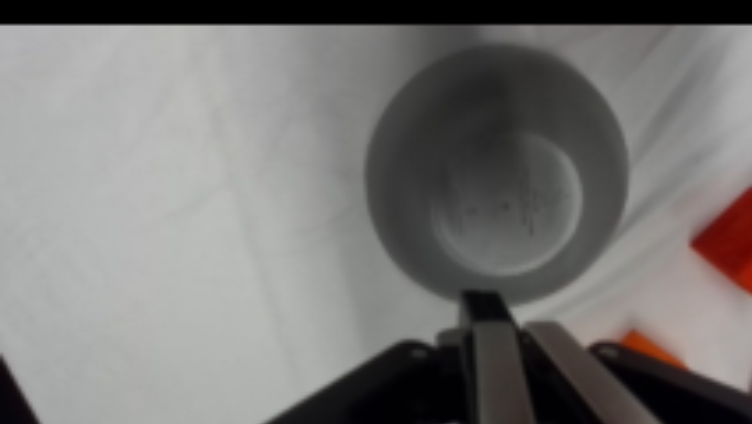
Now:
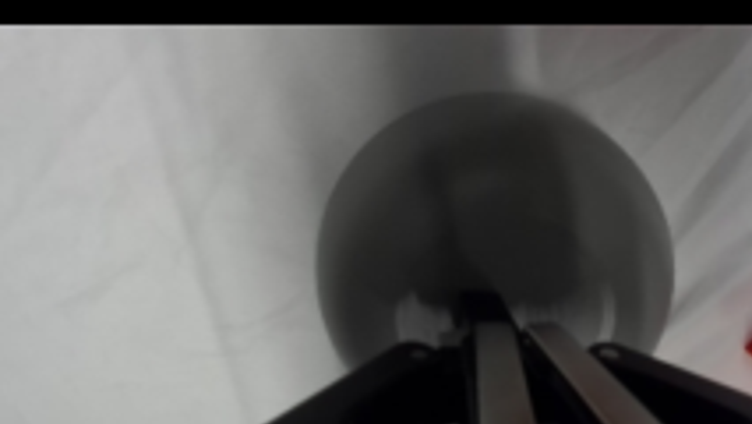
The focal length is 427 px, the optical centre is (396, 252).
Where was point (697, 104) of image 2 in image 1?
[653, 52]
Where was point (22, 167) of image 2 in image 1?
[144, 110]
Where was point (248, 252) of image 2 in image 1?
[312, 173]
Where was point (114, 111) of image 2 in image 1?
[213, 65]
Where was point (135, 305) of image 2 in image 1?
[227, 216]
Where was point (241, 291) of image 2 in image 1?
[307, 204]
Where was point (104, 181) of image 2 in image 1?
[205, 120]
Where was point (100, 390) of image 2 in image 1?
[200, 283]
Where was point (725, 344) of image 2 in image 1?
[674, 241]
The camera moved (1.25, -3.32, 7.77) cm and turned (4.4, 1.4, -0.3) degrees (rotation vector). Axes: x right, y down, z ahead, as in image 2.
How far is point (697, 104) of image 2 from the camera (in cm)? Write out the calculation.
Match in image 1: (653, 52)
Lens distortion: small
Without the rotation = (653, 52) rotated by (-4.4, -1.4, 0.3) degrees = (632, 94)
Shift in x = 632 − 697 = -65 px
Pixels from centre = 632 − 396 = 236 px
Depth = (focal length × move right − pixels from centre × move ahead) ÷ shift = (427 × 1.25 − 236 × 7.77) ÷ (-65) = (533.75 − 1833.72) ÷ (-65) = -1299.97 ÷ (-65) = 20.0 cm
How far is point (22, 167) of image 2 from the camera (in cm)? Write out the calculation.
Match in image 1: (144, 110)
Lens distortion: small
Without the rotation = (144, 110) rotated by (-4.4, -1.4, 0.3) degrees = (136, 142)
Shift in x = 136 − 22 = 114 px
Pixels from centre = 136 − 396 = -260 px
Depth = (focal length × move right − pixels from centre × move ahead) ÷ shift = (427 × 1.25 − (-260) × 7.77) ÷ 114 = (533.75 − (-2020.2)) ÷ 114 = 2553.95 ÷ 114 = 22.4 cm
